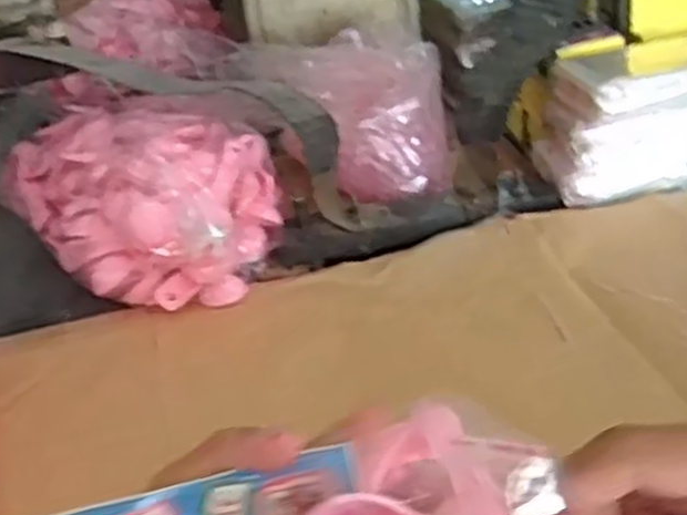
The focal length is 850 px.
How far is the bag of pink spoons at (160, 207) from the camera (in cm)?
67.8
